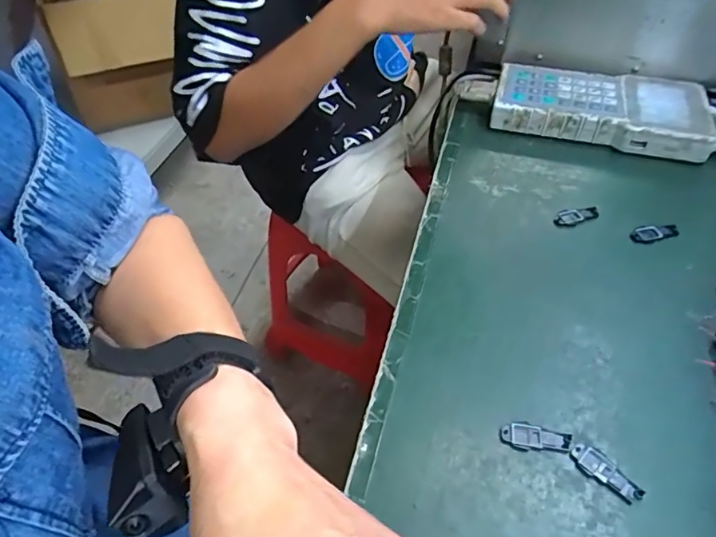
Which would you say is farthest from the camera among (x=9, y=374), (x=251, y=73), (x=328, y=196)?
(x=328, y=196)

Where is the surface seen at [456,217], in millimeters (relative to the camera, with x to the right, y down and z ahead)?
(85, -44, 446)

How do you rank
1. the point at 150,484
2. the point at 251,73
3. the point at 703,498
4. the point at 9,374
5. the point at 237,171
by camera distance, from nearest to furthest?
the point at 9,374 < the point at 150,484 < the point at 703,498 < the point at 251,73 < the point at 237,171

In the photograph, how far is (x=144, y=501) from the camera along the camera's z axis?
22.4 cm

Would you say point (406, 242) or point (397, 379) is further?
point (406, 242)

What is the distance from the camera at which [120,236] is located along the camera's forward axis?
307 mm

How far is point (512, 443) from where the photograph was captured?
1.012 feet

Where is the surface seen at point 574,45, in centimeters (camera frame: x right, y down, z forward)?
(25.2, -25.9, 60.2)

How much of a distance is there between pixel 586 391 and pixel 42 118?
1.166 feet

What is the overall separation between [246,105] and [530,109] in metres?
0.310

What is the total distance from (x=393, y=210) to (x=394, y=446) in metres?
0.434

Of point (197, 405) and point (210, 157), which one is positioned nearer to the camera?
point (197, 405)

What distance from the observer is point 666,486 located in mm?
290

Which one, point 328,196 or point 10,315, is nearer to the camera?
point 10,315

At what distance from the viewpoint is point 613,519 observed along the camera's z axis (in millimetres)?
280

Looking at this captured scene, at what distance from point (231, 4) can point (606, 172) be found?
1.395 ft

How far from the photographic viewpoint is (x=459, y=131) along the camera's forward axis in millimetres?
540

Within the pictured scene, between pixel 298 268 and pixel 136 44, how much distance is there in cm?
78.5

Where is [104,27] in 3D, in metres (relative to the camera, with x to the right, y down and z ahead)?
(-0.708, -0.672, 1.443)

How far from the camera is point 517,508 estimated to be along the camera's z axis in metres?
0.286

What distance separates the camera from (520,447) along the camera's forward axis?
30.7 cm

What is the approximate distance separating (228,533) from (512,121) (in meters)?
0.458

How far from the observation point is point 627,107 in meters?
0.508
